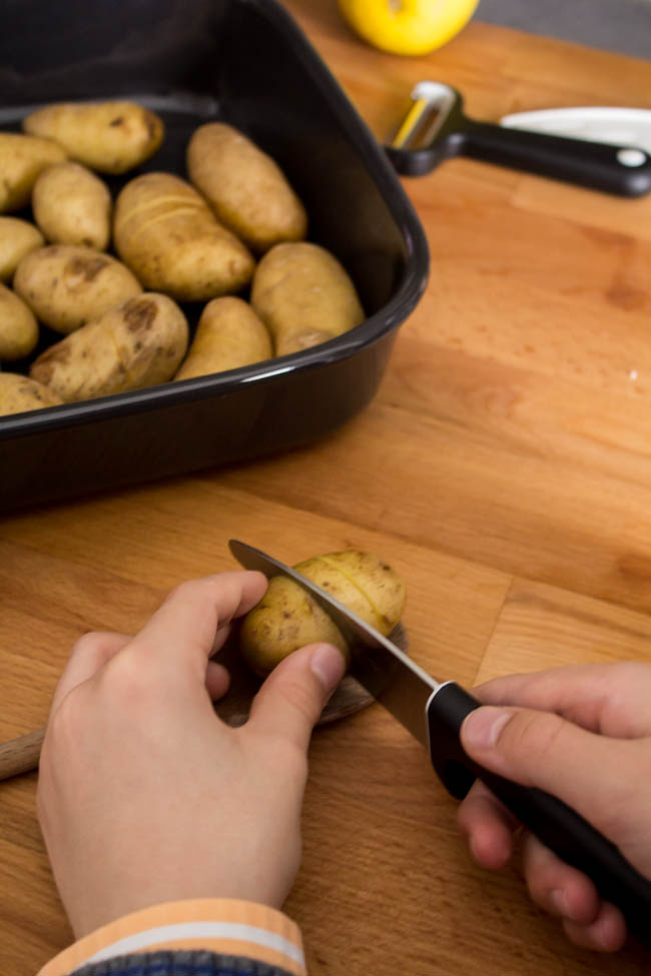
1. Find the distance between the potato being cut near (307, 618) and the camera.
(A) 377 millimeters (B) 882 millimeters (C) 247 millimeters (D) 577 millimeters
(D) 577 millimeters
2. How far from the camera would you say point (282, 714) is?
(A) 997 millimeters (B) 288 millimeters (C) 536 millimeters (D) 1856 millimeters
(C) 536 millimeters
3. Is point (594, 571) nearer the camera than point (137, 821), or is it the reverse?
(A) point (137, 821) (B) point (594, 571)
(A) point (137, 821)
4. Let me know the depth of point (488, 819).
(A) 1193 millimeters (B) 543 millimeters
(B) 543 millimeters
